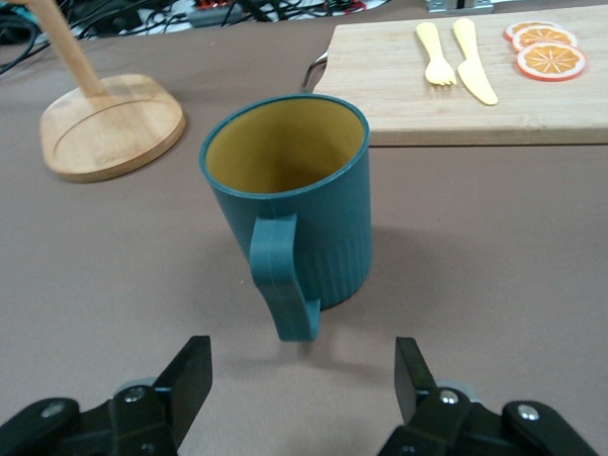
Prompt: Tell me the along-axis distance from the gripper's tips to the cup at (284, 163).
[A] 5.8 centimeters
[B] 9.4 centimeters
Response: B

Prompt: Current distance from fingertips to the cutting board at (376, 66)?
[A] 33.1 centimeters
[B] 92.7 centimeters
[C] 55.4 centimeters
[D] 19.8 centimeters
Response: A

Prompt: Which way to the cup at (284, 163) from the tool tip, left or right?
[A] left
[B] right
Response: A

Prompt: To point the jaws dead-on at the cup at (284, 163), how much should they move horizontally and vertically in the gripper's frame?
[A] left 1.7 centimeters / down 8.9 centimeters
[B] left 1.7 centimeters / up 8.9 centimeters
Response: B

